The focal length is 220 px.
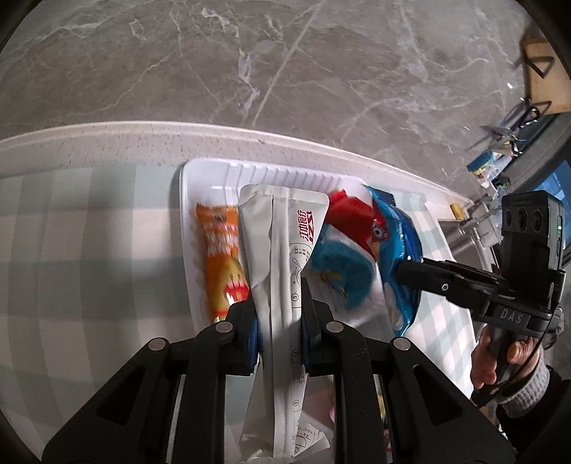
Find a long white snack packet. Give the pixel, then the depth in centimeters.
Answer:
(282,250), 10.3 centimeters

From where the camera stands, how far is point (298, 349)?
0.082m

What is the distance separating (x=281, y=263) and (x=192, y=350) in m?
0.054

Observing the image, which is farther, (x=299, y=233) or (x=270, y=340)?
(x=299, y=233)

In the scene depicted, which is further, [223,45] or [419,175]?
[419,175]

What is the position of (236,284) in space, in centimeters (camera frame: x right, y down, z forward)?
(-4.1, 5.1, 20.3)

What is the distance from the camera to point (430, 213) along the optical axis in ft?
2.048

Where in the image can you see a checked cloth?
(71, 232)

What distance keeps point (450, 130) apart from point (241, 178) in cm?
45.2

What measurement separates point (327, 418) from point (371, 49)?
1.387 ft

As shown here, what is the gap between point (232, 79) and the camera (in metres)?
0.183

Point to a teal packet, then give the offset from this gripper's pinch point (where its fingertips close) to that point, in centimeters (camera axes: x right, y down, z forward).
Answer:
(343,271), offset (7.4, 1.3, 11.7)

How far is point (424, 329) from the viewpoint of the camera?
1.064 ft

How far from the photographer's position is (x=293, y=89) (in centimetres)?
21.5

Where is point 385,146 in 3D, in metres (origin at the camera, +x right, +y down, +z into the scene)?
(0.197, -0.155, 0.358)

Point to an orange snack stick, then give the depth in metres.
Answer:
(221, 257), 0.206 metres

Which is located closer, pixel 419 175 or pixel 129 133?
pixel 129 133

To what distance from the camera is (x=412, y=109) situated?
10.70 inches

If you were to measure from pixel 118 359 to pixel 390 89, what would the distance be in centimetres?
44.3

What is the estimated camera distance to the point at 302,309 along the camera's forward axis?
0.092 metres

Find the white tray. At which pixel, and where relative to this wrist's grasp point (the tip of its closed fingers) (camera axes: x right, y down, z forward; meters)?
(214, 175), offset (-0.079, -0.102, 0.126)

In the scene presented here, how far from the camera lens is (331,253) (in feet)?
0.823

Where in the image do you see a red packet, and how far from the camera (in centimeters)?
(352,211), 30.1 centimeters
